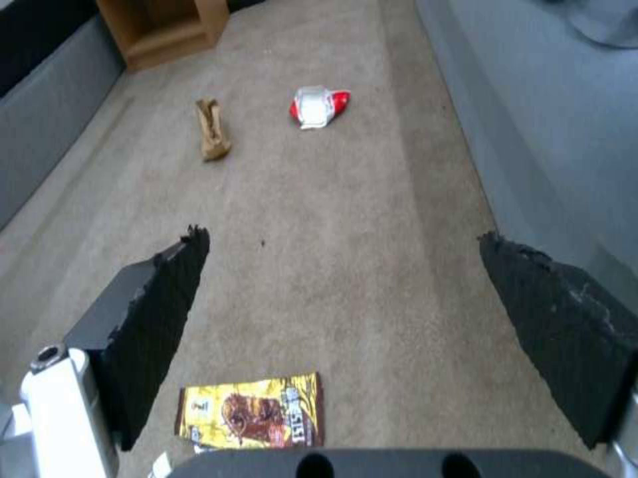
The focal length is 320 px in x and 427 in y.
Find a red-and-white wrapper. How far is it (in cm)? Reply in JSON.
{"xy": [316, 105], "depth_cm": 82.1}
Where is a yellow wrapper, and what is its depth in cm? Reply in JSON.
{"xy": [276, 412], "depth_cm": 44.3}
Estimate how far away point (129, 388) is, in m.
0.07
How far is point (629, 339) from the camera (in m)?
0.07
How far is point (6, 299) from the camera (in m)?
0.73
